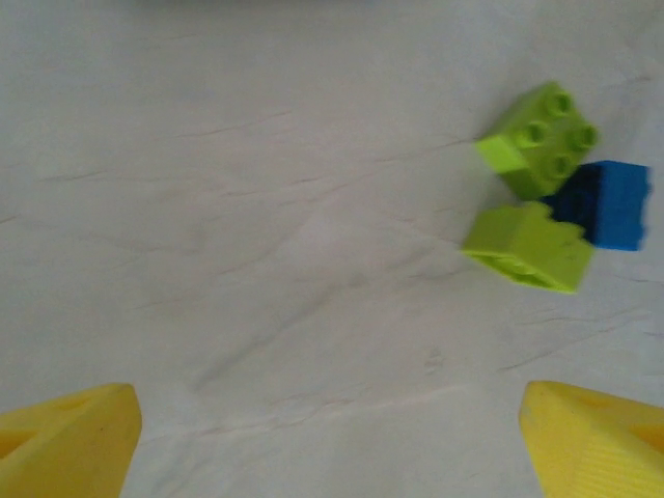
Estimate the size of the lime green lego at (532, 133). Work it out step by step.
Real span ≈ 3.4 cm
Opposite edges: (508, 109), (572, 173)
Span in pixels = √((572 − 508)² + (173 − 109)²) = 91 px
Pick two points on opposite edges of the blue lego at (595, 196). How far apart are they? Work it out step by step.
Real span ≈ 2.9 cm
Opposite edges: (590, 241), (599, 162)
Span in pixels = √((599 − 590)² + (241 − 162)²) = 80 px
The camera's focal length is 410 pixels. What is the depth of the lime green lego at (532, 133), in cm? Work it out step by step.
Depth = focal length × real span / span in pixels = 410 × 3.4 / 91 = 15.3 cm
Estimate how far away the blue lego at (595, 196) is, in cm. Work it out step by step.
Depth = focal length × real span / span in pixels = 410 × 2.9 / 80 = 14.9 cm
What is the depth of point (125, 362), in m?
0.144
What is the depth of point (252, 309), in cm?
15.2
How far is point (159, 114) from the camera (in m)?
0.142
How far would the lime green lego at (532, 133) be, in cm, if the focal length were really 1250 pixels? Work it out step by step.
Depth = focal length × real span / span in pixels = 1250 × 3.4 / 91 = 46.7 cm
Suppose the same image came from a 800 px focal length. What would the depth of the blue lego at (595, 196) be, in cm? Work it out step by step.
Depth = focal length × real span / span in pixels = 800 × 2.9 / 80 = 29.0 cm
